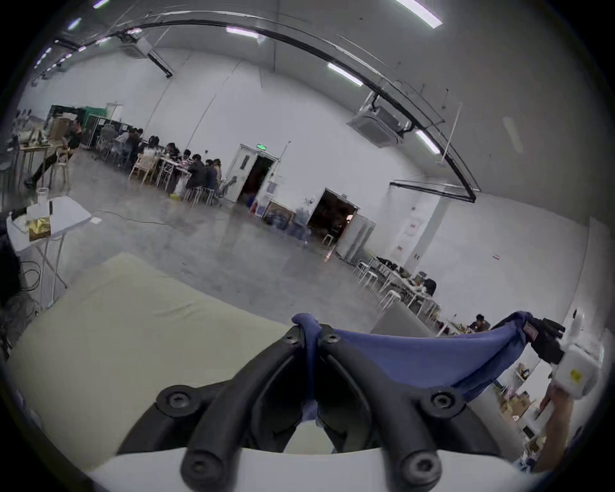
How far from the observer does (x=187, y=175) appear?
347.2cm

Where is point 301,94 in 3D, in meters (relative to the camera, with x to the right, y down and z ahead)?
(-0.226, -5.546, 5.159)

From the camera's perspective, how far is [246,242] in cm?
365.9

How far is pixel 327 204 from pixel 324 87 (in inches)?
179.32

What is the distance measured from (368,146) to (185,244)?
694.0cm

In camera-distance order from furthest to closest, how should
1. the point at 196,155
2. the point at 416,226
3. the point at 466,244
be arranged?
the point at 416,226 > the point at 466,244 > the point at 196,155

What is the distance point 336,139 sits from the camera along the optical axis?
19.642 ft

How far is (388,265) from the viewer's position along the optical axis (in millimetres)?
5497

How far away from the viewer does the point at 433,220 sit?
637.0 cm

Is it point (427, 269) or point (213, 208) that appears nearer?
point (213, 208)

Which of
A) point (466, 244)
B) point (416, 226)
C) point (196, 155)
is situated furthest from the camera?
point (416, 226)

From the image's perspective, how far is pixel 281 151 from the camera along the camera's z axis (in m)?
5.831

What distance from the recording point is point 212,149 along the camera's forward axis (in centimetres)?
532.4

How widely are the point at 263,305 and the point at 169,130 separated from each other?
7.328m

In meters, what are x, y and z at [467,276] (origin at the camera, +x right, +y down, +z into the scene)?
(5.426, 1.004, 4.571)

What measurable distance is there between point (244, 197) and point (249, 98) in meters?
3.828

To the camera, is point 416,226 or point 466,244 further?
point 416,226

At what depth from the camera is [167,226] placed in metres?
2.374

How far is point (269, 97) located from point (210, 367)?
24.356 feet

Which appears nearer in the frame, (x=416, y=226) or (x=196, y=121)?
(x=196, y=121)

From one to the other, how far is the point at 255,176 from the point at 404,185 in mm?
5609

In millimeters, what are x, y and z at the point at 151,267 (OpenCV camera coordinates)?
(-1049, 141, 928)

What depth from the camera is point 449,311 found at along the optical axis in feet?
15.395
